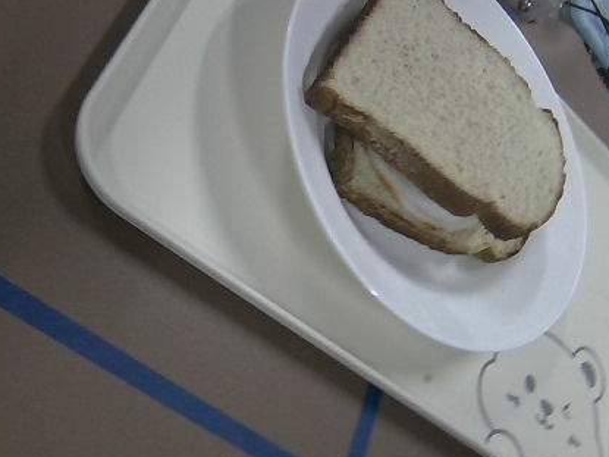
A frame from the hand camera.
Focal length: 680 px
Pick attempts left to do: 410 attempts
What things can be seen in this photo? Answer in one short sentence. There is a sandwich on a white plate, a pale tray with a bear drawing, and blue strips on a brown surface.
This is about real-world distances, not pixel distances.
How far are the spot at pixel [484, 252] and the spot at pixel [190, 450] from each other? Round it. 0.20 m.
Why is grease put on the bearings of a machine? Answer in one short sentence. Grease cuts friction and wear so the parts turn smoothly.
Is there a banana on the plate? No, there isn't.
Straight-line distance, the spot at pixel [250, 396] to the spot near [421, 203]? Round it. 0.13 m.
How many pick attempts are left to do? 410 attempts
How far from the camera would you say the spot near [421, 203] is? Round it. 0.35 m.
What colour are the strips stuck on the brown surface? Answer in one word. Blue
What's the range from the camera to the spot at pixel [250, 396]? Round it. 0.29 m.
